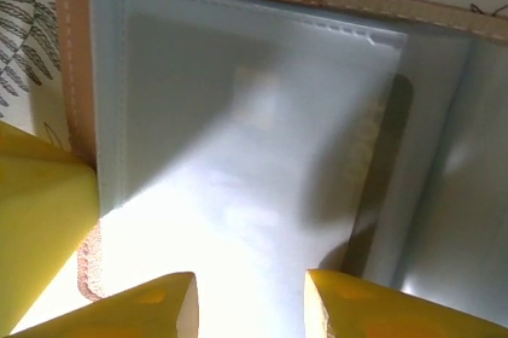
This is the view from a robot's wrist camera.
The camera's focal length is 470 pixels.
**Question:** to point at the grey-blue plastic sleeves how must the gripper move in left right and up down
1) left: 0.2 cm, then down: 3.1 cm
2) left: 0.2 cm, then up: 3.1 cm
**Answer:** 2) left: 0.2 cm, then up: 3.1 cm

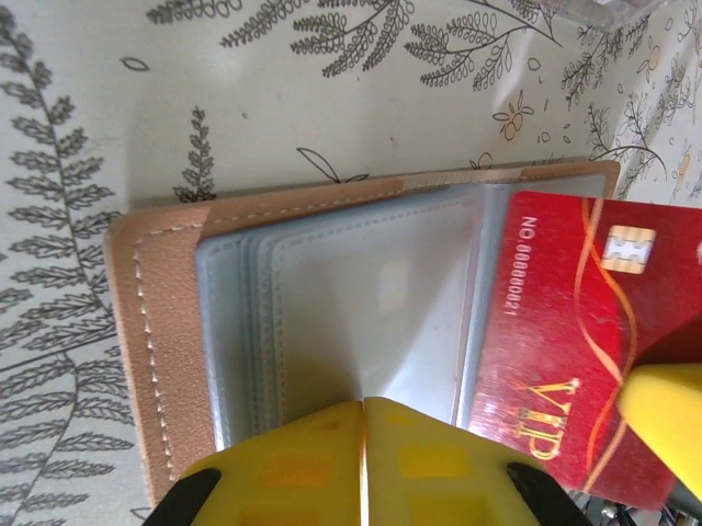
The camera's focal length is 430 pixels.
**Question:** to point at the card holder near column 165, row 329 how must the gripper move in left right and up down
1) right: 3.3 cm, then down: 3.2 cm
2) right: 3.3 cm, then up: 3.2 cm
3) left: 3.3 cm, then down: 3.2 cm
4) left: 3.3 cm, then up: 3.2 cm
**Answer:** 4) left: 3.3 cm, then up: 3.2 cm

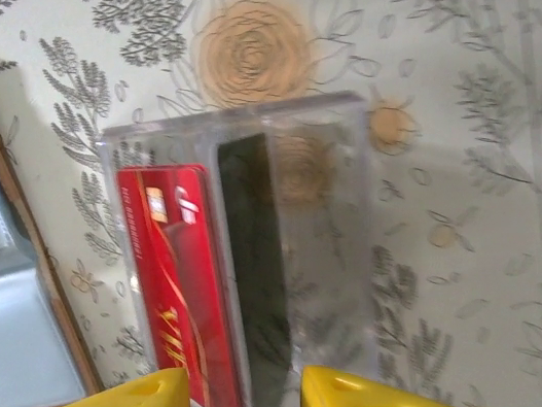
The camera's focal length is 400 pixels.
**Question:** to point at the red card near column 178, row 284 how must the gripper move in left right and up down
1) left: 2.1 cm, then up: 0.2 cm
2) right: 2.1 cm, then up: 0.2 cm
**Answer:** 1) left: 2.1 cm, then up: 0.2 cm

